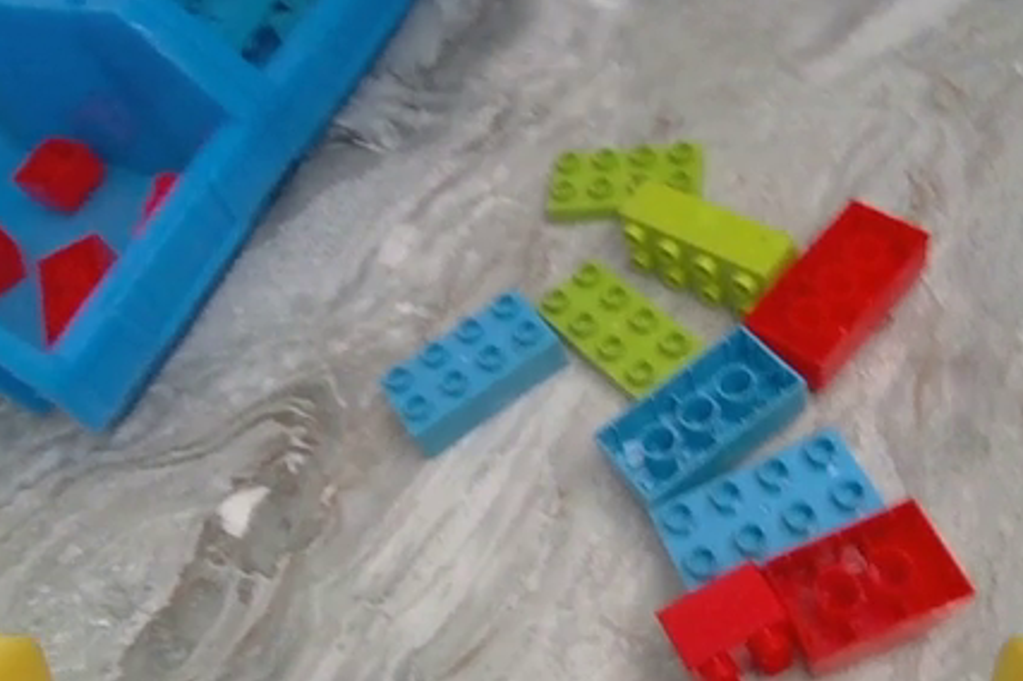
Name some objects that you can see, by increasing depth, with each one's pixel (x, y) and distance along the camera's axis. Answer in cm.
red toy brick: [882, 581], 26.1 cm
blue toy brick: [813, 487], 28.4 cm
blue toy brick: [731, 399], 30.7 cm
red toy brick: [839, 291], 31.6 cm
green toy brick: [729, 260], 32.5 cm
blue toy brick: [494, 356], 34.6 cm
green toy brick: [597, 312], 35.5 cm
green toy brick: [583, 185], 39.4 cm
red toy brick: [68, 276], 42.7 cm
red toy brick: [63, 173], 47.9 cm

